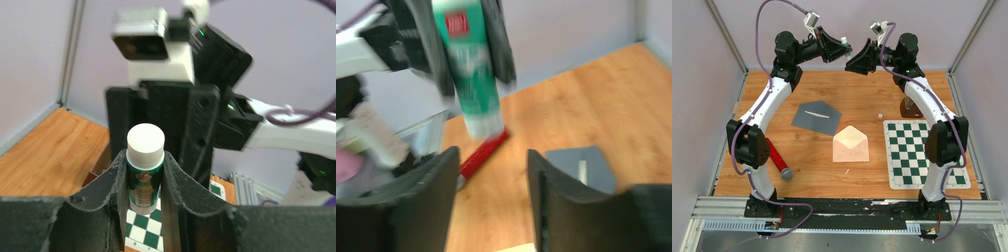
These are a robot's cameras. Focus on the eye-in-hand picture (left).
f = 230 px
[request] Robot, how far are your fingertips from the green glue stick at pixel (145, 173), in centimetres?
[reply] 3.8 cm
